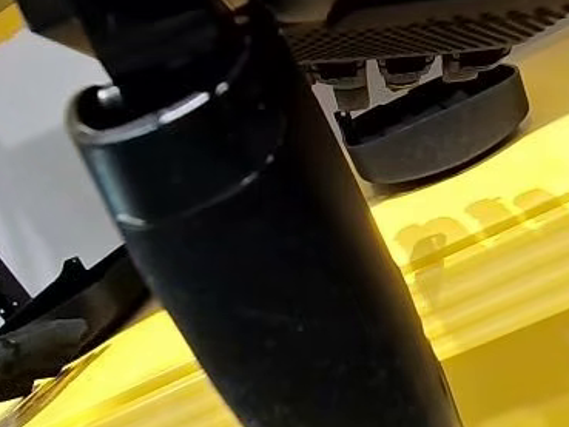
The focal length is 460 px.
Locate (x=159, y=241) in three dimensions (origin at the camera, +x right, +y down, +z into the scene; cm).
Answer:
(-1.7, 0.4, 6.9)

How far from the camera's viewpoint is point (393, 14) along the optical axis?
65mm

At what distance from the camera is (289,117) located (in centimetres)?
6.4

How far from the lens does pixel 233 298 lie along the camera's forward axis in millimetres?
70

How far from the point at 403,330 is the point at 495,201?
0.649 feet

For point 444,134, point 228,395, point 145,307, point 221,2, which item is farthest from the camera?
point 145,307

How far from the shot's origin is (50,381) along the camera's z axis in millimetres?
395

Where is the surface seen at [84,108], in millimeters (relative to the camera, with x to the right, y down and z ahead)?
(-27, -15, 67)

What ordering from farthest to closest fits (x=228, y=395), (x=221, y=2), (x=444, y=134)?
1. (x=444, y=134)
2. (x=228, y=395)
3. (x=221, y=2)

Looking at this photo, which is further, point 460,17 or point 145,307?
point 145,307

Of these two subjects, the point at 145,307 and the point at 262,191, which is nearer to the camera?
the point at 262,191

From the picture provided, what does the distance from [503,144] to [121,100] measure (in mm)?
307

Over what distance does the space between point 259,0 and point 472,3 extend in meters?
0.029

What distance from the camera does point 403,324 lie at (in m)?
0.076

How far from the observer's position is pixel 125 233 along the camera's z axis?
7.1 cm

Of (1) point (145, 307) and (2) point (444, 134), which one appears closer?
(2) point (444, 134)

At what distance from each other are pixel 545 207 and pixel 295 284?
7.72 inches

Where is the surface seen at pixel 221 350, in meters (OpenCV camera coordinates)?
(-0.009, 0.020, 0.074)

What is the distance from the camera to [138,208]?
67mm

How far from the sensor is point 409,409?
7.7 centimetres

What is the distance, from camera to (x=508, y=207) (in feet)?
0.759
